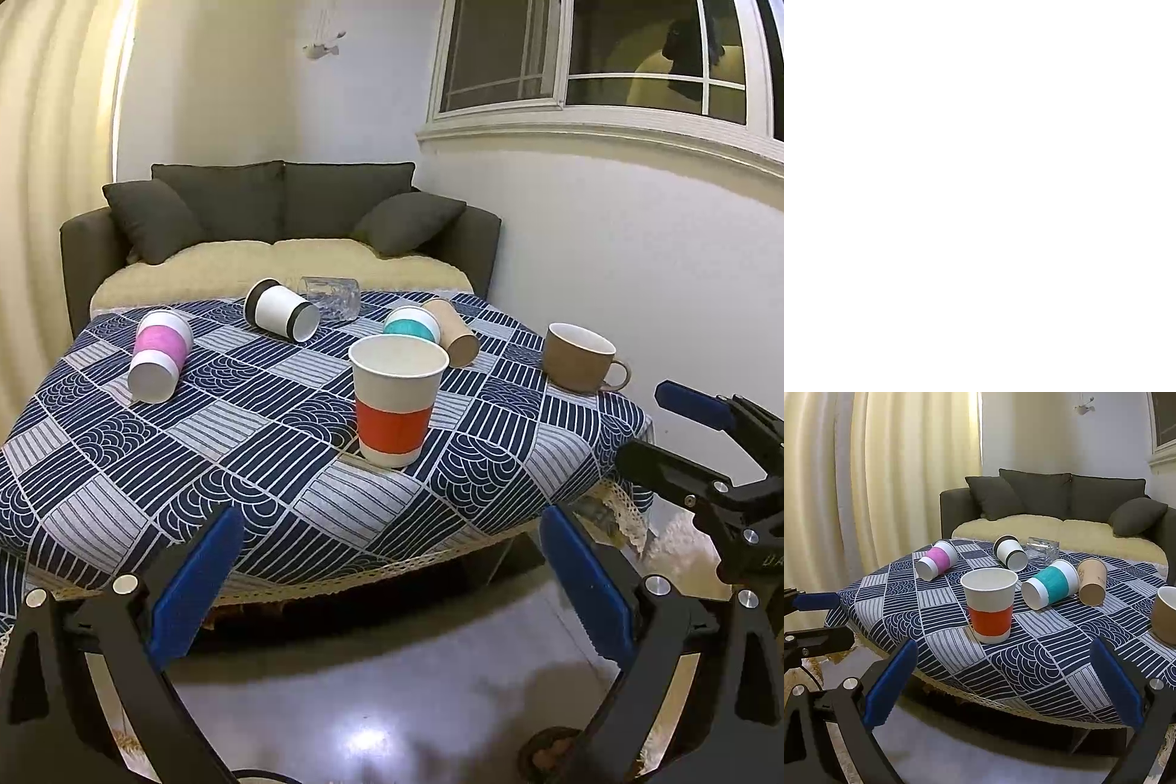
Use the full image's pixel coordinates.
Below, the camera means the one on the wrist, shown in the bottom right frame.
(1) Is it the black-banded cup at x=1011, y=552 or the blue patterned cloth at x=1040, y=663 that's closer to the camera? Tell me briefly.
Solution: Looks like the blue patterned cloth.
(2) Of the pink-banded cup at x=936, y=560 and the teal-banded cup at x=1050, y=584, which is a longer way from the camera? Tell me briefly.
Solution: Farther: the pink-banded cup
(3) Tell me the actual length of the pink-banded cup at x=936, y=560. (Unit: cm) Tell me briefly.
Solution: My estimate is 10.7 centimetres.
(4) What depth does the camera see the plain brown cup at x=1092, y=581 at? (Unit: cm) Tell me briefly.
Solution: It's about 36.1 centimetres away.
